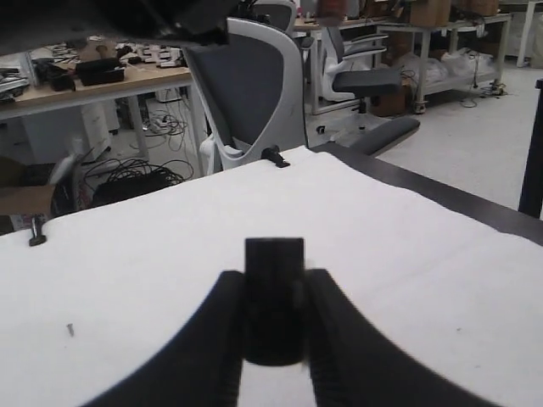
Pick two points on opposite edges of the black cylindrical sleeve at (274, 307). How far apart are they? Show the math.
Physical size ≈ 3.3 cm
Edges: (274, 237), (274, 365)
Size in pixels = 365 - 237 = 128 px
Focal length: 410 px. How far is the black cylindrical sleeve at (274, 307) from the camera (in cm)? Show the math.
Distance = focal length × physical size / size in pixels = 410 × 3.3 / 128 = 10.6 cm
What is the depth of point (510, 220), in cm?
53.7
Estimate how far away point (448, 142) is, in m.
2.751
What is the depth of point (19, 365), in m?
0.378
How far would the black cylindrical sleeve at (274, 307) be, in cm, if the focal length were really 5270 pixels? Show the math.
Distance = focal length × physical size / size in pixels = 5270 × 3.3 / 128 = 135.9 cm
